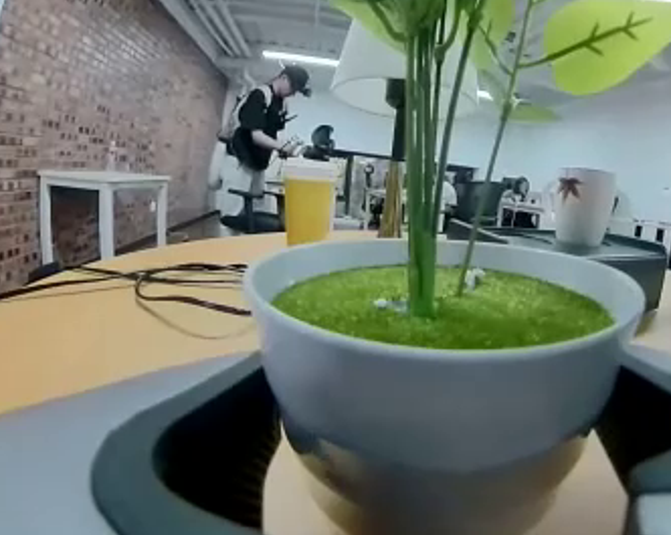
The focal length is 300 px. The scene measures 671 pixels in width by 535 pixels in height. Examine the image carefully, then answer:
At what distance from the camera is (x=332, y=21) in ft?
9.39

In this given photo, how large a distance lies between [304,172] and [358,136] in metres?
5.07

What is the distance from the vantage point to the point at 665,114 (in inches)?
74.77

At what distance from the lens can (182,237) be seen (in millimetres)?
3765

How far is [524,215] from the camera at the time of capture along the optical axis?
358.9 cm

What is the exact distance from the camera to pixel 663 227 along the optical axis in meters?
1.73

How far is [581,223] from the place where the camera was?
0.926 ft

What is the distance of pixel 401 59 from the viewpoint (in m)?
0.21

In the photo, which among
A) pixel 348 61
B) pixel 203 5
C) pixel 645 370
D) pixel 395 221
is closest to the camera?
pixel 645 370

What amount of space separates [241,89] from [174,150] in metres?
2.00

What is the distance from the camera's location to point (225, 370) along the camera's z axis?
0.270 feet

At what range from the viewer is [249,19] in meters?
3.03

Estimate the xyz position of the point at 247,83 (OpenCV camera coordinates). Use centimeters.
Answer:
(-152.4, -275.6, 436.1)

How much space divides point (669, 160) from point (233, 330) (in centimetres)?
440.7

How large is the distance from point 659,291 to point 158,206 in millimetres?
2879

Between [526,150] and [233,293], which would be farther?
[526,150]

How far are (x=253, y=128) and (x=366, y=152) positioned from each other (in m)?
3.42

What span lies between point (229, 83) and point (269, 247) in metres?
5.34

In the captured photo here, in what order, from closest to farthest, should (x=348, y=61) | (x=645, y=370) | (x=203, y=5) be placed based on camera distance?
(x=645, y=370)
(x=348, y=61)
(x=203, y=5)

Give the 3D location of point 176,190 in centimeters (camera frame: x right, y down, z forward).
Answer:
(-201.5, -87.3, 378.5)

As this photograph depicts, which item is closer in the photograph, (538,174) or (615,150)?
(615,150)

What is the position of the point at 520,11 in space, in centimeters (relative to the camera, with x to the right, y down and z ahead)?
(186.7, -281.3, 216.2)
